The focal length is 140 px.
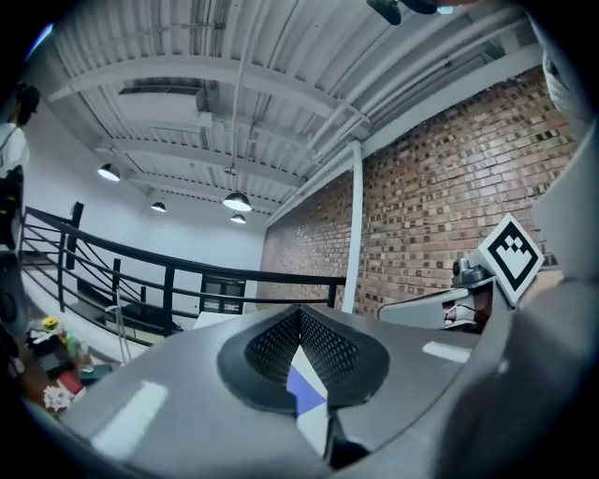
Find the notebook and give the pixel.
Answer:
(301,388)

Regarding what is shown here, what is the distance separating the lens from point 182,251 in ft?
14.491

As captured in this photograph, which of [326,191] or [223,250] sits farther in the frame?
[223,250]

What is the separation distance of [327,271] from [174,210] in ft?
19.422

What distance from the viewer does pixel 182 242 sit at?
443.7 centimetres

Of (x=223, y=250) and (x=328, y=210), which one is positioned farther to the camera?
(x=223, y=250)

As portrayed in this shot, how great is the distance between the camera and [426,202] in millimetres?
813

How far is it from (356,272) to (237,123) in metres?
2.278

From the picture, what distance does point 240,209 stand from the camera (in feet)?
8.402

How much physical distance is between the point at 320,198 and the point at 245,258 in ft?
14.223

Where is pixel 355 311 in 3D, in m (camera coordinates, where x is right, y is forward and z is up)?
(0.535, 1.236, -0.714)

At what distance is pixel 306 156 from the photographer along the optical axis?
2.245 metres

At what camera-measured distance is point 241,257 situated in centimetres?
542.8

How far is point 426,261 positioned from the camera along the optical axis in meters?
0.764

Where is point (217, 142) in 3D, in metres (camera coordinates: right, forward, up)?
(-1.555, 2.152, 1.800)

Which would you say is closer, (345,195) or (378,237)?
(378,237)

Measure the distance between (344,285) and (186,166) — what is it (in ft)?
14.535

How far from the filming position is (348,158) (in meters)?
1.733
